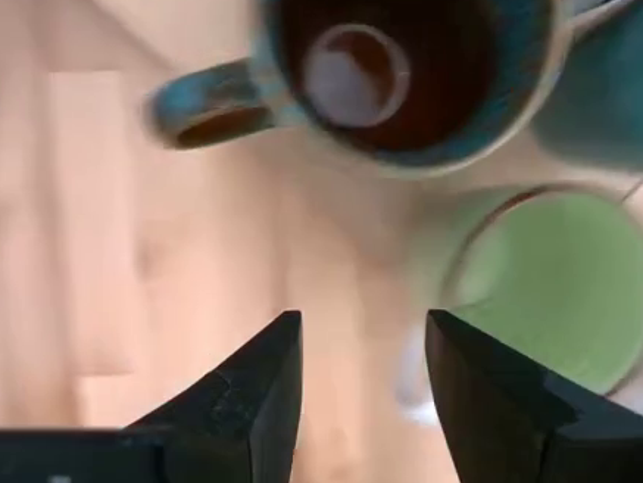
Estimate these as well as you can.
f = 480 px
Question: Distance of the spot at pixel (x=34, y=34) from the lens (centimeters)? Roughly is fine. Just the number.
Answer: 27

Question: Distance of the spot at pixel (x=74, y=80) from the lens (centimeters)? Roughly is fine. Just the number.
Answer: 28

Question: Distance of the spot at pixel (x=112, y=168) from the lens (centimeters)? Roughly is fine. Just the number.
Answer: 29

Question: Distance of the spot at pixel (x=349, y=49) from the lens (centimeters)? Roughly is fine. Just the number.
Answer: 25

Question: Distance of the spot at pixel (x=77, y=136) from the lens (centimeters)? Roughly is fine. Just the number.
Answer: 29

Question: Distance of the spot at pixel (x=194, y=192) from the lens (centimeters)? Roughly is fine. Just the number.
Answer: 30

